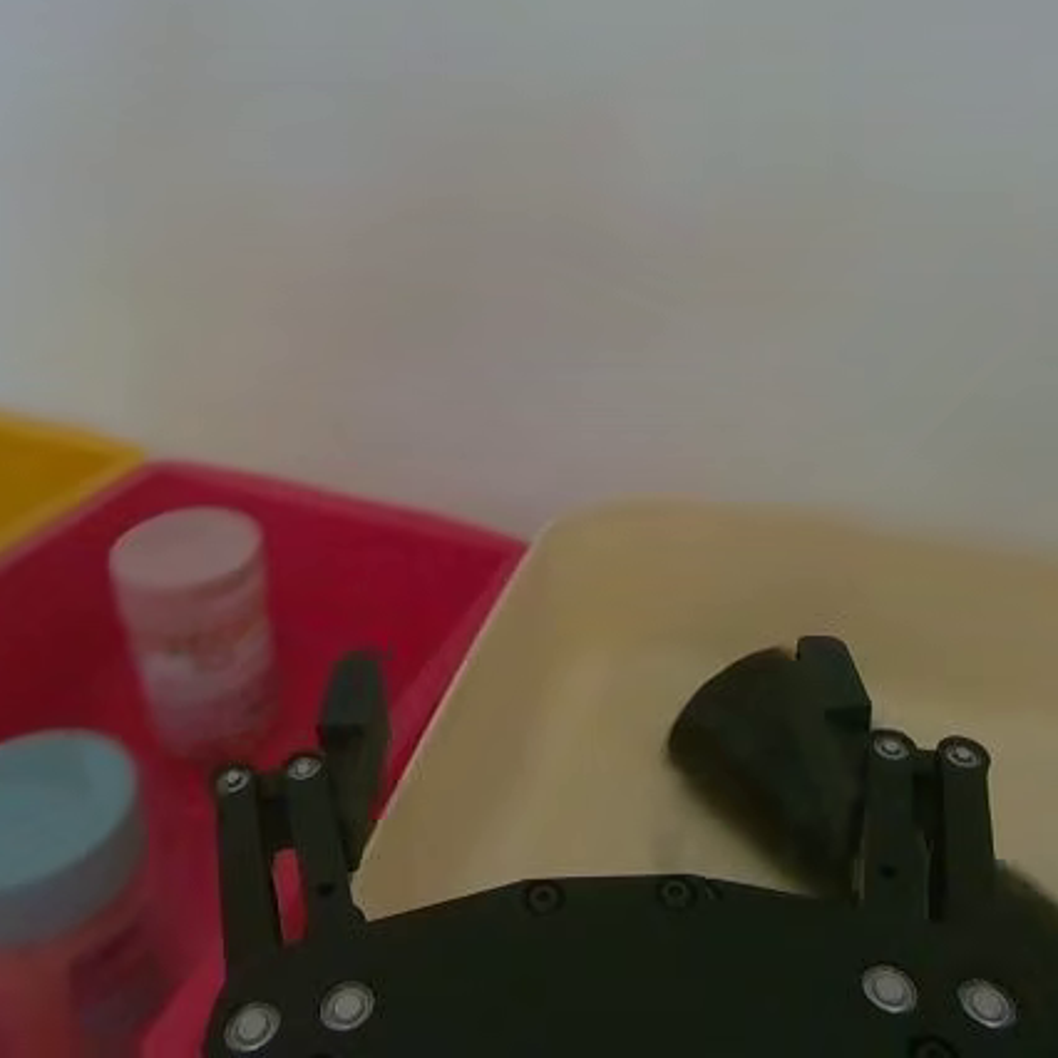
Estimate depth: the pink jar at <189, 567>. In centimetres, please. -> Roughly 32.5 cm.
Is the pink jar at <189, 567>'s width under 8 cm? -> Yes
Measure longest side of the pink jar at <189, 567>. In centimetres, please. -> 9.0 cm.
